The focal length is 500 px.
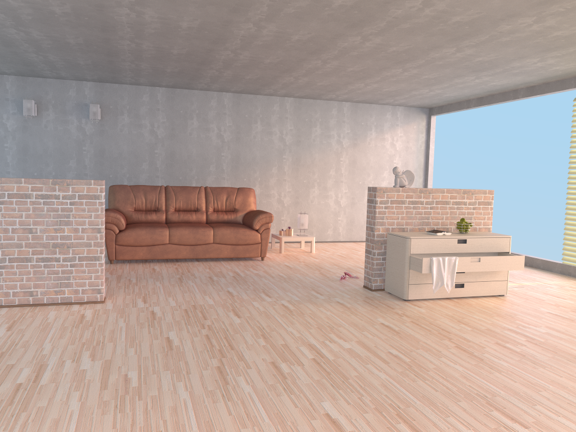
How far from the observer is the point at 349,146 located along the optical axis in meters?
8.80

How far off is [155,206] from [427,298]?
3917 millimetres

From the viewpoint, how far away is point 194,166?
317 inches

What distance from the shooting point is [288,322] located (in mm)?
3905

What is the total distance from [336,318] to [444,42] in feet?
9.32

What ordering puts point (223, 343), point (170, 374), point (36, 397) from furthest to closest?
1. point (223, 343)
2. point (170, 374)
3. point (36, 397)

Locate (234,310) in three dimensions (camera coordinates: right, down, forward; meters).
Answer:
(-0.45, 0.80, 4.19)

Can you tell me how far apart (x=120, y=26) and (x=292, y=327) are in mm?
3139

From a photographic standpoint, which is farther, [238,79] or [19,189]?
[238,79]

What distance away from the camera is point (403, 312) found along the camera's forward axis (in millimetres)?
4290

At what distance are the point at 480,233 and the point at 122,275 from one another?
12.6 ft

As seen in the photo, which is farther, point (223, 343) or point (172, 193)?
point (172, 193)

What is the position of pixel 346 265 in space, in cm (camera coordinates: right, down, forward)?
(77, 65, 652)

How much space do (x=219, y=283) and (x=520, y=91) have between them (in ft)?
16.5

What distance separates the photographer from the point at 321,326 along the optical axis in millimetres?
3813

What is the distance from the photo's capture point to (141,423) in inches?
88.7

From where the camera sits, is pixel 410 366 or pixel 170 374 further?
pixel 410 366

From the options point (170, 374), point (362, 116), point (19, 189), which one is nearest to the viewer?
point (170, 374)

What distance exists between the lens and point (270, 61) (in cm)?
579

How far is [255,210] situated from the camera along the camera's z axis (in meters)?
7.16

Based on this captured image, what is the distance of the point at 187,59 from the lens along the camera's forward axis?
19.2ft

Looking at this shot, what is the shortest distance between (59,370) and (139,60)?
4.19 metres

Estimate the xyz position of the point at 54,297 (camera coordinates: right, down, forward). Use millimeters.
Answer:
(-1961, 682, 4185)
